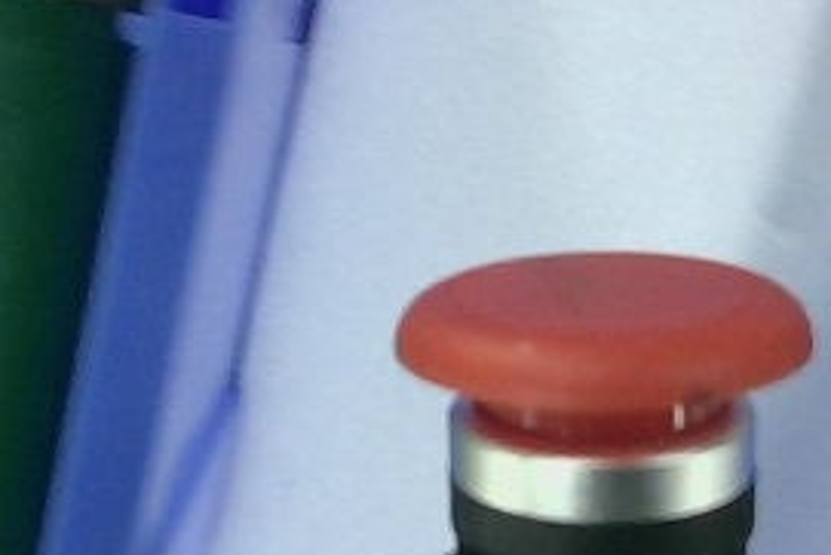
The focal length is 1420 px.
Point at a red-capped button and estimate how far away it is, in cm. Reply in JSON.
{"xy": [581, 348], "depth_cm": 13.1}
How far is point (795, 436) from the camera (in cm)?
32.8
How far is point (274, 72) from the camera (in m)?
0.252
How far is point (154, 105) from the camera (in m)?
0.187
